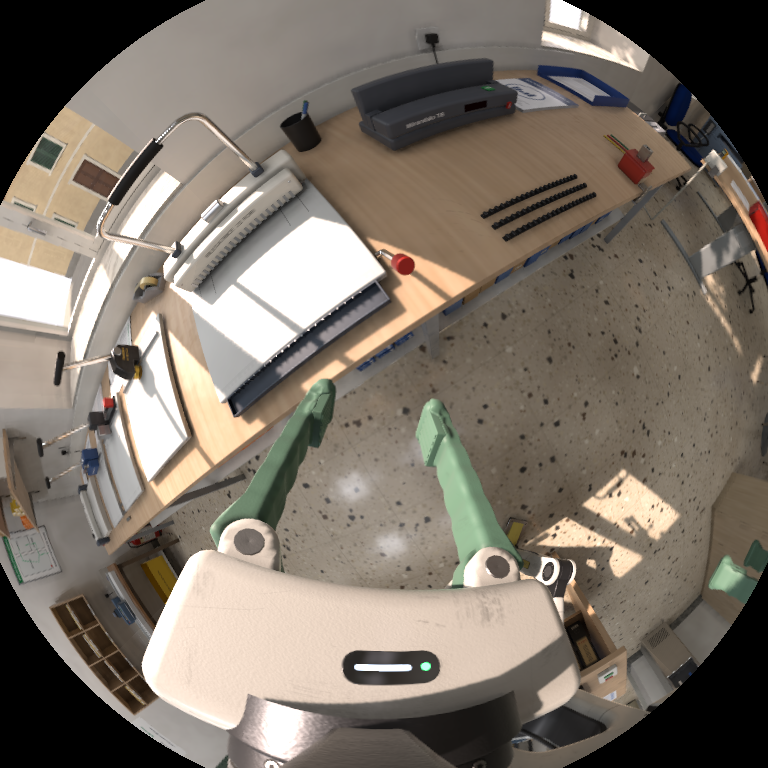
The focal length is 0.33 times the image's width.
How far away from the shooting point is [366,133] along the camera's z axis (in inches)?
15.20

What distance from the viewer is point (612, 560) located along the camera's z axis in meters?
0.821

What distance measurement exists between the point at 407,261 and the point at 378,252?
0.102 m

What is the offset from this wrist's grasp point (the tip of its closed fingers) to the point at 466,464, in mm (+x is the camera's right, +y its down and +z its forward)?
(46, 21, -56)

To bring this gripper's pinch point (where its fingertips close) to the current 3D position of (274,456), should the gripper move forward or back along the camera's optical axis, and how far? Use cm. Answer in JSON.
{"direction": "back", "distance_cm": 8.0}

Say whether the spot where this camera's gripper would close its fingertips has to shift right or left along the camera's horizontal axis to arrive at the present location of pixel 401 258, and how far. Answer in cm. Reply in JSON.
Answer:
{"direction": "right", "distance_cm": 2.5}

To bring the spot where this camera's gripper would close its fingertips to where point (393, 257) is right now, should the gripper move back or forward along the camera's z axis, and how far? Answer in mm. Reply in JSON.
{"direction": "forward", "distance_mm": 111}

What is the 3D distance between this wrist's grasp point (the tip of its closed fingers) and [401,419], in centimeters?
98.1

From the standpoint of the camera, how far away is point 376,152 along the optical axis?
0.393 m

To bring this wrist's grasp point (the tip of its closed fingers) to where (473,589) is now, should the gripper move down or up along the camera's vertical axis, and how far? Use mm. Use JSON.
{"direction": "down", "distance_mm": 33}

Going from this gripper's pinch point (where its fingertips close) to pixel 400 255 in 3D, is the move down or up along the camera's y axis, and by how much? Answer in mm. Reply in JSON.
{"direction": "up", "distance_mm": 173}

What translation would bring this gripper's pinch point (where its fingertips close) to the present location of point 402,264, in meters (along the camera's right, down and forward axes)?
(0.026, -0.159, 0.100)

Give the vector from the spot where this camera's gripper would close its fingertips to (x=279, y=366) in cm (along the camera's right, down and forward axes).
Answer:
(-16.9, -4.8, 22.3)

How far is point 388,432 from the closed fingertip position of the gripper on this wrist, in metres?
0.998

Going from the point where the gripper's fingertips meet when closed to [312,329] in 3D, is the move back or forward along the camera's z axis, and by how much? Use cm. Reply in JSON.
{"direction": "forward", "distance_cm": 20.7}

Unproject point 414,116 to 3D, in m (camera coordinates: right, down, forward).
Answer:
(0.059, -0.519, 0.297)

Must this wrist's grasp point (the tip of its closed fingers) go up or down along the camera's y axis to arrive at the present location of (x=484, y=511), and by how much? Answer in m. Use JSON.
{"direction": "down", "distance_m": 0.033}

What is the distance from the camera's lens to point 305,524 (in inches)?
48.37
